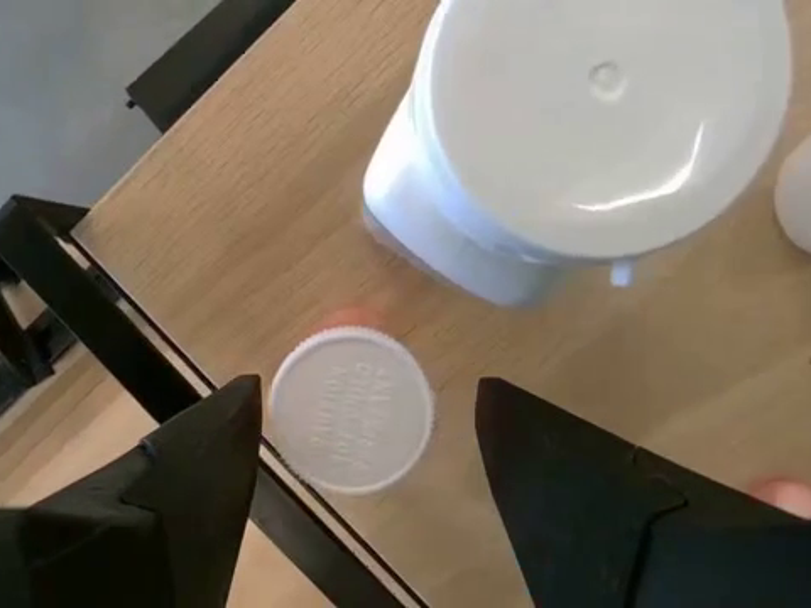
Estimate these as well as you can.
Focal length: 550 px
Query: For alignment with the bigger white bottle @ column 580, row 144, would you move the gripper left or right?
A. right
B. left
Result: A
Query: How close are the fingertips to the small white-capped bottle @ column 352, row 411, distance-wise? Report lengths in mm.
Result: 14 mm
